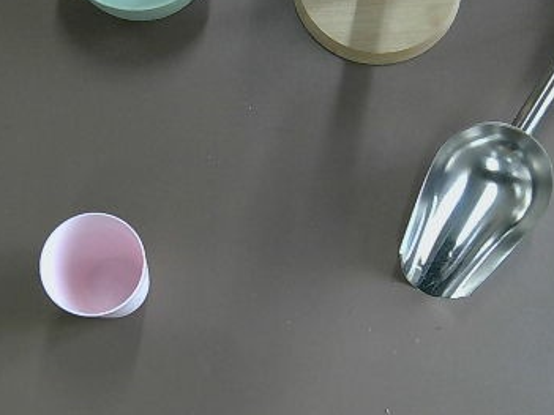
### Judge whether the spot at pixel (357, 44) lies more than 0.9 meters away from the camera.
No.

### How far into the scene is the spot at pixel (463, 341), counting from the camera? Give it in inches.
23.3 inches.

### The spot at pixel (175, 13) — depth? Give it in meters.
0.669 meters.

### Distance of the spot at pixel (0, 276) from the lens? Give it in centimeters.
60.2 centimeters.

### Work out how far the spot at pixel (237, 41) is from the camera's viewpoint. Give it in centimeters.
66.2 centimeters.

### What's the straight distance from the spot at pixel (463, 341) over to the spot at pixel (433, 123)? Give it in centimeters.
19.0 centimeters.

